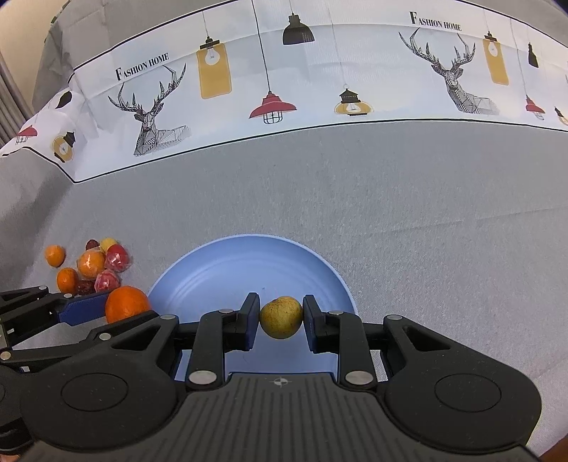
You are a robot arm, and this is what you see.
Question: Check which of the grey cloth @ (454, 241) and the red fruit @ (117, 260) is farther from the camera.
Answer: The red fruit

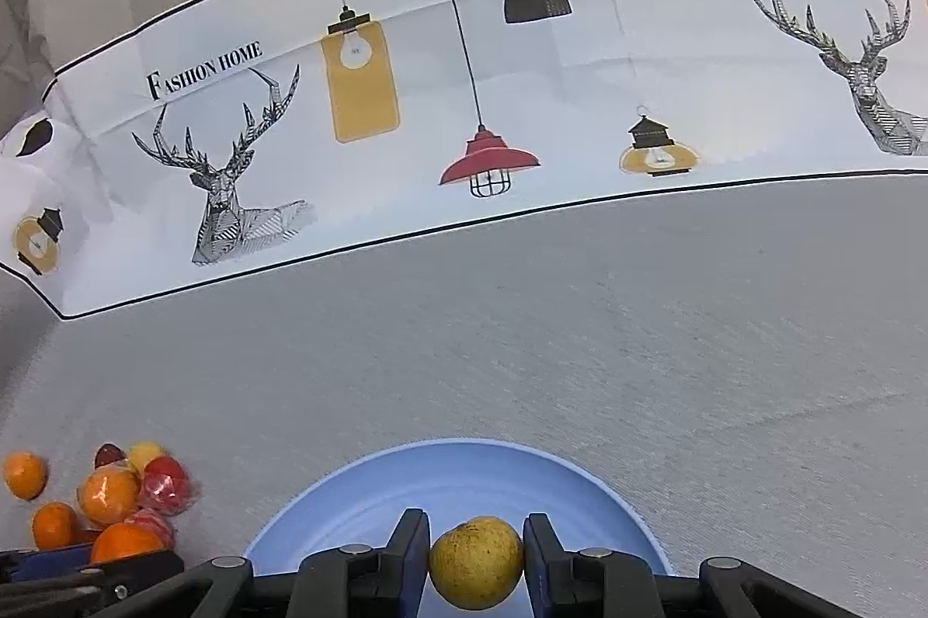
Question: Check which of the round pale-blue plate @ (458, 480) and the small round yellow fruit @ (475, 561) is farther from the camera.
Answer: The round pale-blue plate

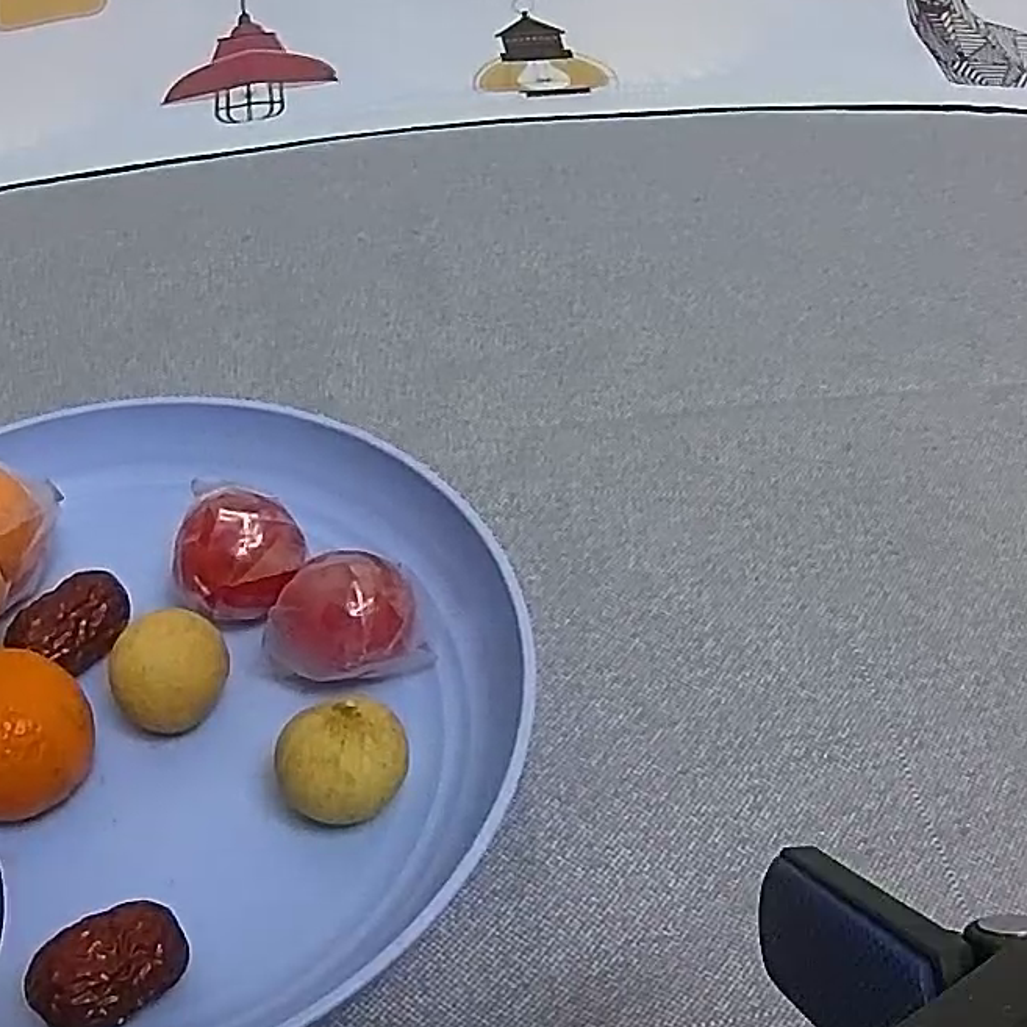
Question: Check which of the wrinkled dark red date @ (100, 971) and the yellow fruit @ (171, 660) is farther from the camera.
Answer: The yellow fruit

